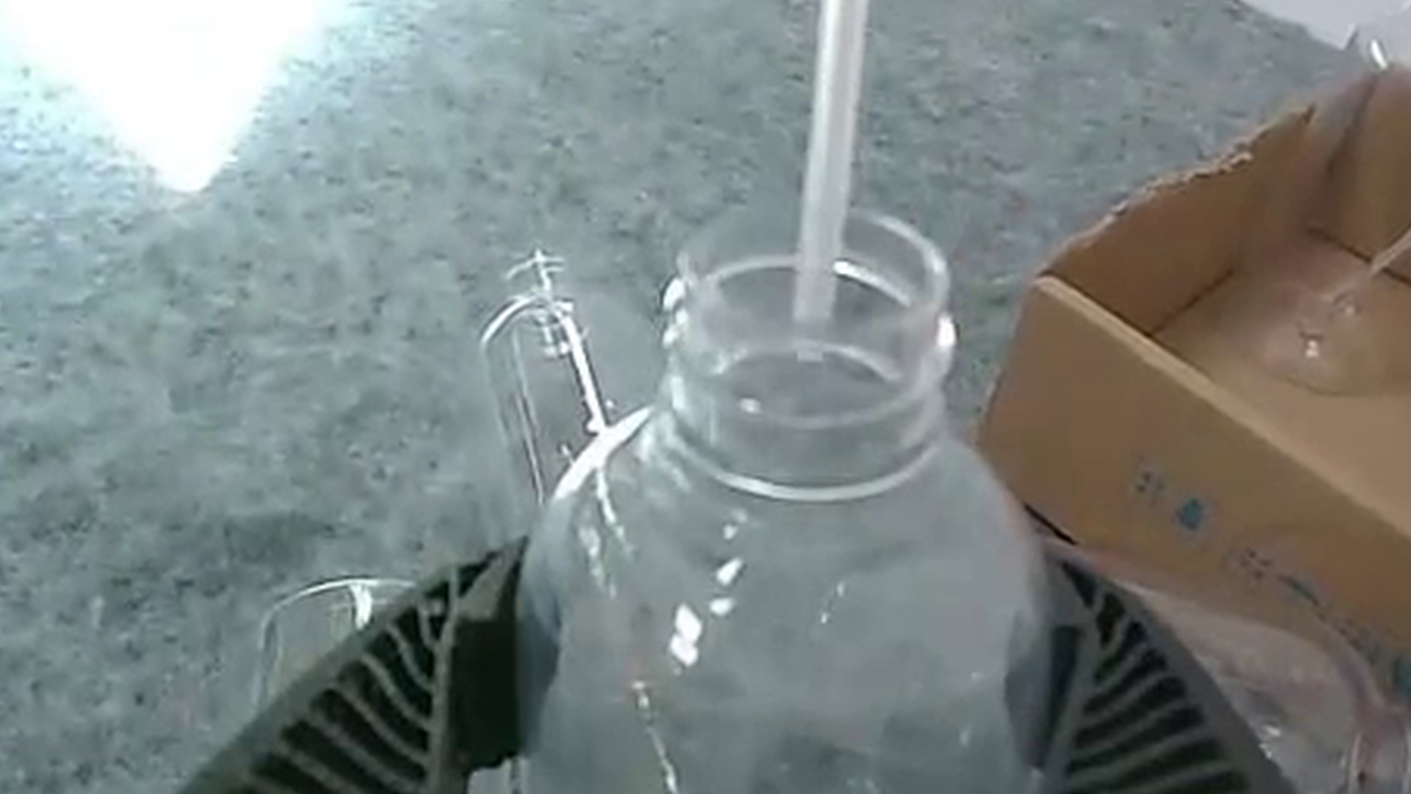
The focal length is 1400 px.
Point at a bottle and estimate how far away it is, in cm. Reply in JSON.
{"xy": [780, 608], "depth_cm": 10.8}
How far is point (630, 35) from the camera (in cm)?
42.5
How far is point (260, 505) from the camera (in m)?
0.273
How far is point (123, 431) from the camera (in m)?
0.281
